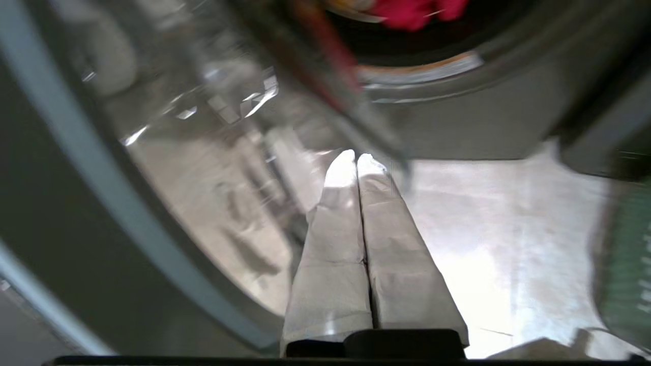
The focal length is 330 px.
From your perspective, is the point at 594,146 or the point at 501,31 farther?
the point at 594,146

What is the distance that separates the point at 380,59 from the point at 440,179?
1.264 feet

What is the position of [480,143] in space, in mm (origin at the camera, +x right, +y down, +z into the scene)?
(354, -98, 746)

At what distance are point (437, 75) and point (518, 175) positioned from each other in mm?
401

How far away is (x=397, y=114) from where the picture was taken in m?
0.66

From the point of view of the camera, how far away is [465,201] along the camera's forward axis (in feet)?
2.68

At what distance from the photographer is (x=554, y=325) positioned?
68.5cm

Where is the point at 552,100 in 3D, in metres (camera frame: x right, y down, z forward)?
(0.405, -0.153, 0.582)

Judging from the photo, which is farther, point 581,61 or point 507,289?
point 507,289

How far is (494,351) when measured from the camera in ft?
2.29

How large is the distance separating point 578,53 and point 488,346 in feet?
1.91

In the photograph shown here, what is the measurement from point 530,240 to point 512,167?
0.18 metres

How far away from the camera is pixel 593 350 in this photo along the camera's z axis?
2.153ft

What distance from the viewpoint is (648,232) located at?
516 mm

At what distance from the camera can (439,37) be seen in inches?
21.15

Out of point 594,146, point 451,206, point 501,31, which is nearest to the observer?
point 501,31

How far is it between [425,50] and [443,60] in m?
0.03

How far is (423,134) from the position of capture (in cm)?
72.5

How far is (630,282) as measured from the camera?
0.56 metres

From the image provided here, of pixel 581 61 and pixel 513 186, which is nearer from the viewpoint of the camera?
pixel 581 61

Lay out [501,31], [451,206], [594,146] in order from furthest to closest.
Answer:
1. [451,206]
2. [594,146]
3. [501,31]

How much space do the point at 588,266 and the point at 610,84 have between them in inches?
15.45

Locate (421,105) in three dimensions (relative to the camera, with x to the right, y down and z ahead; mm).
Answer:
(185, -153, 626)
